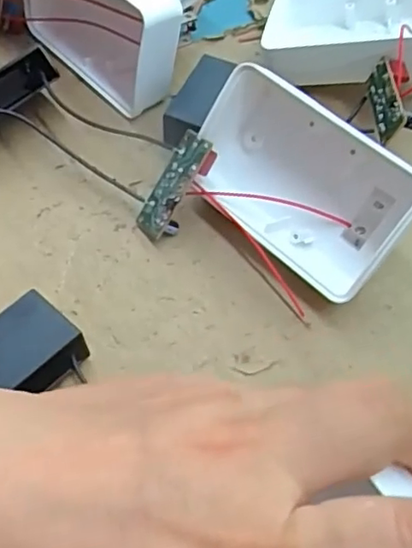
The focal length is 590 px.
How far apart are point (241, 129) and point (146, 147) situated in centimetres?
4.8

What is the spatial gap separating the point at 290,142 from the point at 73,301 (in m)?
0.112

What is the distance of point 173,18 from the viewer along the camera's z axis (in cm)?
25.5

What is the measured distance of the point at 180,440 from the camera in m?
0.139

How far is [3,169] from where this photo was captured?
0.267 m

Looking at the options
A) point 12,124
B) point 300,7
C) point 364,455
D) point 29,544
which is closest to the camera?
point 29,544

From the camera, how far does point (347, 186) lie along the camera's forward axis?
0.243 m

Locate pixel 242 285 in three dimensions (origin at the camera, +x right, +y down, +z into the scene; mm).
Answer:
(15, 5, 243)

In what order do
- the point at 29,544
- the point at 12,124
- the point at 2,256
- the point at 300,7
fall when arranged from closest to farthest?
the point at 29,544, the point at 2,256, the point at 12,124, the point at 300,7

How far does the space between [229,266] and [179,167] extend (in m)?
0.046

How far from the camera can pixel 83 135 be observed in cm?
28.1

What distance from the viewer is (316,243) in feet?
0.805

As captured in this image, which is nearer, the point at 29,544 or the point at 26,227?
the point at 29,544

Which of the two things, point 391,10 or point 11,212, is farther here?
point 391,10

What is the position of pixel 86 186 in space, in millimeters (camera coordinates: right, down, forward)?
(-54, -40, 264)

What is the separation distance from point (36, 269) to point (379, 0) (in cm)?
21.7

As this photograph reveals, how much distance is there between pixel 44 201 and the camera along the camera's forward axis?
0.256 meters

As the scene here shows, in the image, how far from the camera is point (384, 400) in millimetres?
145

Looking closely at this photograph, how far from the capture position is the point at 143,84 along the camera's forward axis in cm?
27.3

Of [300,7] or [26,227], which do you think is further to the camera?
[300,7]

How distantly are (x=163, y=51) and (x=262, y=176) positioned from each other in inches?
2.90

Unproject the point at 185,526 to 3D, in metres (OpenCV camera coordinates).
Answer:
(-0.004, 0.054, 0.124)

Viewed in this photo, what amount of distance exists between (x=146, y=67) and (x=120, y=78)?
39mm
